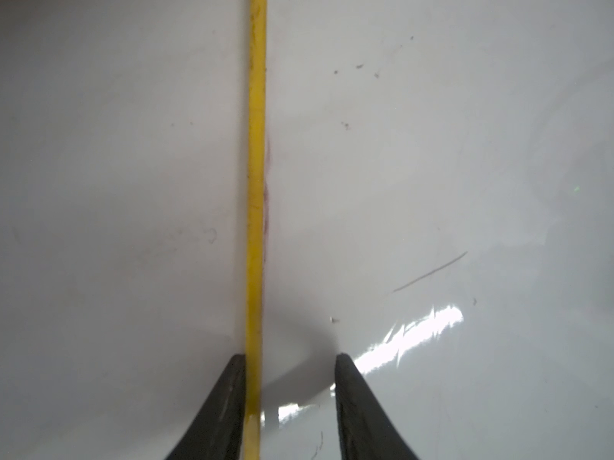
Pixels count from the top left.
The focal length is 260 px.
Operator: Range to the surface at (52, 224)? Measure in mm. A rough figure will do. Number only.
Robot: 72
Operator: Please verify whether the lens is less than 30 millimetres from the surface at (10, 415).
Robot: no
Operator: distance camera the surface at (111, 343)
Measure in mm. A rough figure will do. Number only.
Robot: 78
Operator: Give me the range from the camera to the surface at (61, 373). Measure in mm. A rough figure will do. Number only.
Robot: 76
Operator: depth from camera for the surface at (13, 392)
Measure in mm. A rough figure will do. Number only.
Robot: 74
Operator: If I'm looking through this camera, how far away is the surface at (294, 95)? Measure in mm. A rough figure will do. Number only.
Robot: 83
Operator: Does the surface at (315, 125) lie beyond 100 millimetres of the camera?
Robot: no
